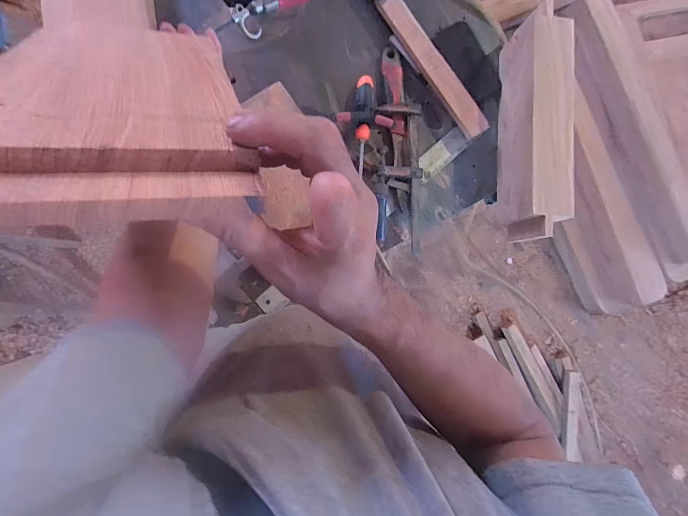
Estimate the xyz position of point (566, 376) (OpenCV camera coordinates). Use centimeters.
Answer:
(86.1, 46.0, 151.5)

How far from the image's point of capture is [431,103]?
668mm

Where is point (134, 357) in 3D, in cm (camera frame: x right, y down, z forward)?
(-14.0, 6.6, 24.0)

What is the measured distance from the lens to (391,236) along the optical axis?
65.5cm

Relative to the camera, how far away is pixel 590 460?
152.0cm

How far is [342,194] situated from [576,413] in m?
1.727

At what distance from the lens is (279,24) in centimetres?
63.2

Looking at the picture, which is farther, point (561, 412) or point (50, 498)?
point (561, 412)

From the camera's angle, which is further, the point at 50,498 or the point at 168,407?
the point at 168,407

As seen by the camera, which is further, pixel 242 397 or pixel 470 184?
pixel 470 184

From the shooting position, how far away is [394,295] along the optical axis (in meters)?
0.285

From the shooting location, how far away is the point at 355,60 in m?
0.652

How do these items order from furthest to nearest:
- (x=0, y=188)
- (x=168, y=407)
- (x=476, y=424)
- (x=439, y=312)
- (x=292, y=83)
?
1. (x=439, y=312)
2. (x=292, y=83)
3. (x=476, y=424)
4. (x=168, y=407)
5. (x=0, y=188)

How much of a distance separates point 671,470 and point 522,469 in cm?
202.3

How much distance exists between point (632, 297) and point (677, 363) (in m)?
0.493

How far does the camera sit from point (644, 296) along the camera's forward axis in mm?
1573

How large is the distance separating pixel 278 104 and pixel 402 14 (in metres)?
0.310

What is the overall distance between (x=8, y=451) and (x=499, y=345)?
5.015ft

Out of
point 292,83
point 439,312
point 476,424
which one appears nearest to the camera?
point 476,424

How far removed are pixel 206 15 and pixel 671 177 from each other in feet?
5.090

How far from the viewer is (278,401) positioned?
1.032 ft

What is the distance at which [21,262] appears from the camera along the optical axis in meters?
1.143

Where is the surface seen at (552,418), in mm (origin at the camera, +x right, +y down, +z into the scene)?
(807, 624, 1517)
